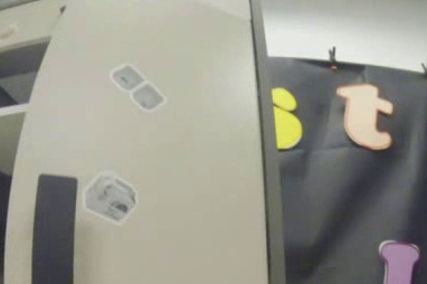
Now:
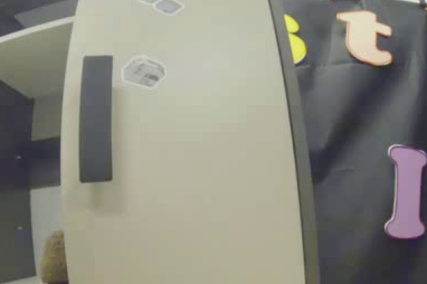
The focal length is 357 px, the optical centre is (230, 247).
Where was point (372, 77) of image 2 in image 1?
[369, 163]
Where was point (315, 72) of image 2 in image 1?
[309, 157]
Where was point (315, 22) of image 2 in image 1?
[314, 98]
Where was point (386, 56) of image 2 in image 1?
[385, 138]
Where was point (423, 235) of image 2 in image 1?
out of view
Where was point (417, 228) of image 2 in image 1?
out of view
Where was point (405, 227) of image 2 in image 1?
out of view
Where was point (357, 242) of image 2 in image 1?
out of view
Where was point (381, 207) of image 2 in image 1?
out of view
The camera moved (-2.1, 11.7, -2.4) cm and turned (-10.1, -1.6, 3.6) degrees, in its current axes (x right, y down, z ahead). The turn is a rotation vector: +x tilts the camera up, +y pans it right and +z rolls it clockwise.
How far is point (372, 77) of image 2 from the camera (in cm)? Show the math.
Match in image 1: (369, 163)
Lens distortion: too large to triangulate
Depth by eye ~ 87.2 cm
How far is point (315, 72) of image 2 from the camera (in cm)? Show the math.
Match in image 1: (309, 157)
Lens distortion: too large to triangulate
Depth by eye ~ 87.5 cm
